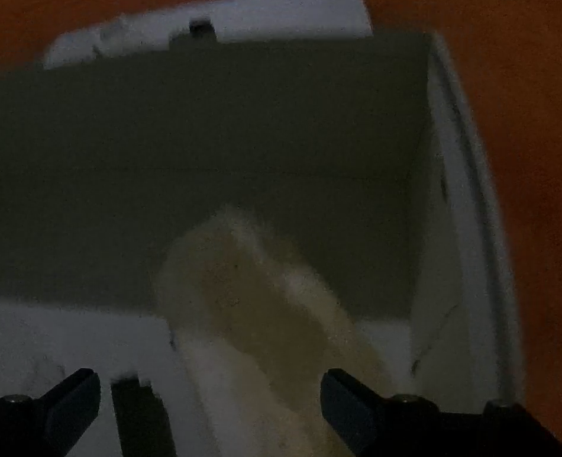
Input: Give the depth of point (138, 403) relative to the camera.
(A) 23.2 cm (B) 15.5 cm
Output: A
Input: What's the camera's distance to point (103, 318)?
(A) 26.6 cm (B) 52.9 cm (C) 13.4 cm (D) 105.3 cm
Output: A
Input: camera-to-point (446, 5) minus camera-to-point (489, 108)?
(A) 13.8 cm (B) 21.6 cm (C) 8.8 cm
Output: C
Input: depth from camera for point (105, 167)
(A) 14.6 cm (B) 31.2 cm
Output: B
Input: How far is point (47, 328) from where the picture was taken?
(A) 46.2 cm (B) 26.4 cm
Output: B
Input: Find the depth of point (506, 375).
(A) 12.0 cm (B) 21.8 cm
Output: A
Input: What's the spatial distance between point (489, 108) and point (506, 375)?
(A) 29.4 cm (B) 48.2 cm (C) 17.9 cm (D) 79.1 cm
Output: A
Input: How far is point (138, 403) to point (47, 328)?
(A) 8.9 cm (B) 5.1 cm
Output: A
